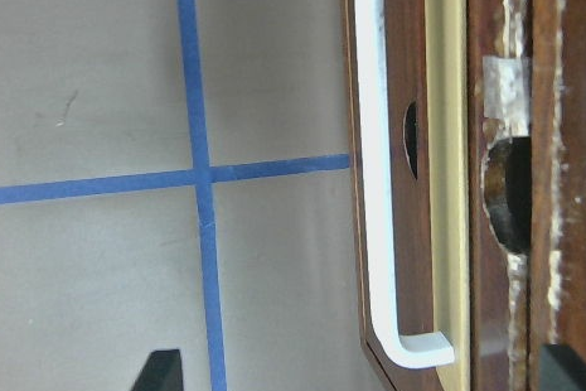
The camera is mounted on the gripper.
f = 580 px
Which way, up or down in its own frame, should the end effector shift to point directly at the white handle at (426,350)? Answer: down
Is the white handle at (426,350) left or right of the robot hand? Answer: right
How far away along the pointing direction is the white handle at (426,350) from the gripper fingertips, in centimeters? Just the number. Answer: 7.6
